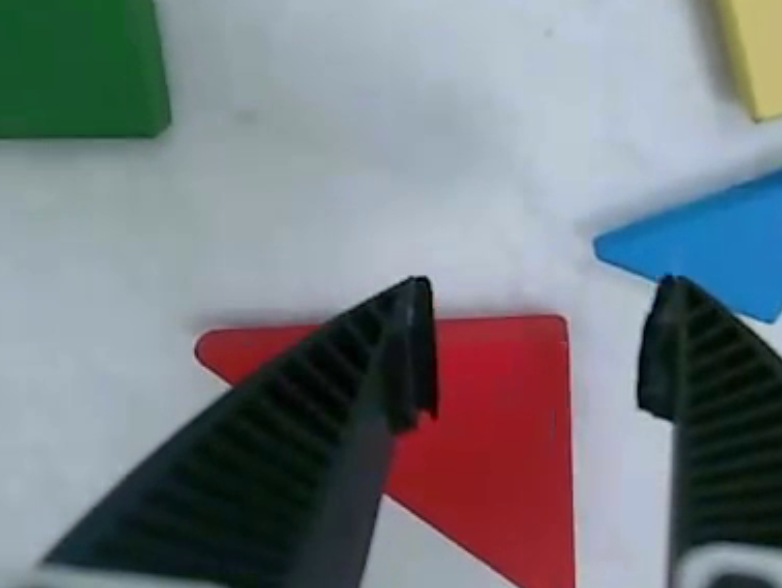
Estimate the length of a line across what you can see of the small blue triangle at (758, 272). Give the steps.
Physical size ≈ 2.5 cm
Edge pixels: (728, 186), (775, 319)
Size in pixels = √((775 - 728)² + (319 - 186)²) = 141 px
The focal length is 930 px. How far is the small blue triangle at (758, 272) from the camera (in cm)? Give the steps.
Depth = focal length · physical size / size in pixels = 930 · 2.5 / 141 = 16.5 cm
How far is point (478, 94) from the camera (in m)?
0.156
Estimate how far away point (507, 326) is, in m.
0.167
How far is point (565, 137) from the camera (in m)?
0.158
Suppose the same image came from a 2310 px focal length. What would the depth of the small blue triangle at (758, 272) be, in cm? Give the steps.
Depth = focal length · physical size / size in pixels = 2310 · 2.5 / 141 = 41.0 cm
